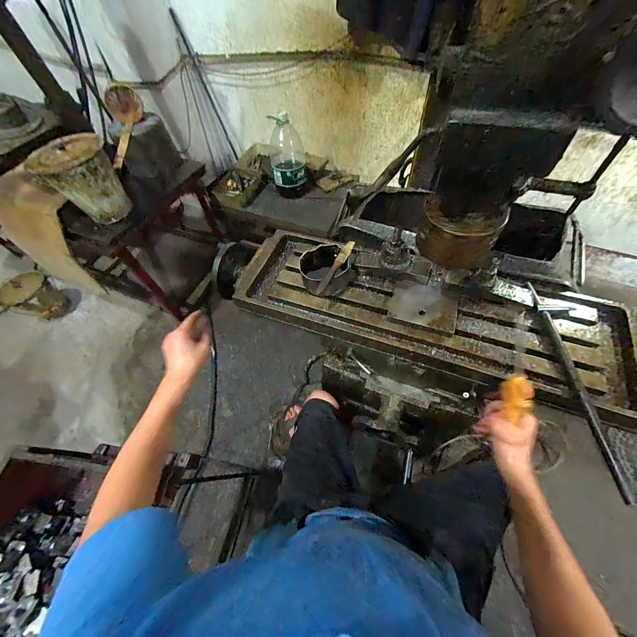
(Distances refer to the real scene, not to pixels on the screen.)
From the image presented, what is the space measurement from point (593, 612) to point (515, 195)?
49.3cm

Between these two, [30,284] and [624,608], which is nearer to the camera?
[624,608]

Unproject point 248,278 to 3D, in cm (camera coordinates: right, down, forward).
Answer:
(-16.9, -9.7, 67.9)

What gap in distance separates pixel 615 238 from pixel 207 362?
219.4 centimetres

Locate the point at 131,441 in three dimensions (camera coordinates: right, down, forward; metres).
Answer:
(-0.270, 0.177, 0.407)

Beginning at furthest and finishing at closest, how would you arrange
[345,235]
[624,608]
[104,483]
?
[624,608], [345,235], [104,483]

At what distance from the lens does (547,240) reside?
692 mm

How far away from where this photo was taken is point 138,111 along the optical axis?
1244 millimetres

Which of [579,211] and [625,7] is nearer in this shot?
[625,7]

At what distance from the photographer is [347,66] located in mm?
1320

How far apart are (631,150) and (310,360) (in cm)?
163.9

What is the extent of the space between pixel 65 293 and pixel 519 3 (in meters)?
2.310

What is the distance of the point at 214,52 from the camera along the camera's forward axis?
1.518 meters

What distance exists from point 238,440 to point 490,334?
1.189m

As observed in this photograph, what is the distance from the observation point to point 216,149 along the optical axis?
1.916 metres

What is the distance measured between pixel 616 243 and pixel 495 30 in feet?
6.043

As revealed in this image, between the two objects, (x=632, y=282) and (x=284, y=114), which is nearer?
(x=284, y=114)

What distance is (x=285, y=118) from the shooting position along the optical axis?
1.264 m

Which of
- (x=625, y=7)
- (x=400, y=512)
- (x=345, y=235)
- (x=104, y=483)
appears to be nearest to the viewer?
(x=625, y=7)

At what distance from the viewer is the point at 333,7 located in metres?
1.147

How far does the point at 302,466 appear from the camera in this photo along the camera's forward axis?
24.75 inches

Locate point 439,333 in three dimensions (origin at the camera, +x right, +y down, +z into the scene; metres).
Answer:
(0.231, 0.029, 0.541)

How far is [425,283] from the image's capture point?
59.0cm
